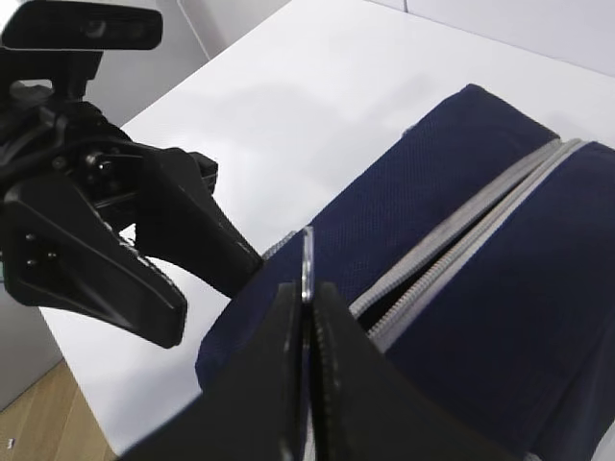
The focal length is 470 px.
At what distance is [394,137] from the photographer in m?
0.56

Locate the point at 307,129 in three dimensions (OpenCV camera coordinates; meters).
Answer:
(-0.002, -0.110, 0.618)

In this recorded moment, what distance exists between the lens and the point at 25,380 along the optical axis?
1.60 metres

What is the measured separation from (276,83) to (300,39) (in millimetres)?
103

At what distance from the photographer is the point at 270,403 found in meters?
0.07

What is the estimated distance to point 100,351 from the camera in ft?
1.62

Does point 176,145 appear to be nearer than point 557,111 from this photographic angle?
No

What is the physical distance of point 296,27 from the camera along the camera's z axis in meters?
0.78

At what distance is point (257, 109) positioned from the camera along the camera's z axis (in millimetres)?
674

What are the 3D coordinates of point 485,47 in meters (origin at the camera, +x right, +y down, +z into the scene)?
(0.227, -0.213, 0.612)

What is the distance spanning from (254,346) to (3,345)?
171.0 centimetres

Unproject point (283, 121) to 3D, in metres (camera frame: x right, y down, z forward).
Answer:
(-0.035, -0.124, 0.641)

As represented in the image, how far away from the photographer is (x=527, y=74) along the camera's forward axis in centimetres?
56.3

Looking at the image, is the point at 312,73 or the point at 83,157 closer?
the point at 83,157

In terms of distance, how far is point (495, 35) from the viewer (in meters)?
0.60

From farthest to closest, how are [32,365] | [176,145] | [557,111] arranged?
[32,365] > [176,145] > [557,111]

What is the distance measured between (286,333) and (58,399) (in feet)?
5.84

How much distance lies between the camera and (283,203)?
1.805 ft

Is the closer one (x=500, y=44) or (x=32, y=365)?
(x=500, y=44)

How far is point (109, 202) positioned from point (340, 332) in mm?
172

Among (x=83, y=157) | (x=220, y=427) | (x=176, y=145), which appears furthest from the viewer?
(x=176, y=145)

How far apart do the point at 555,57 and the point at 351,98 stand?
245 mm

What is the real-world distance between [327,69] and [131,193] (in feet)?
1.66
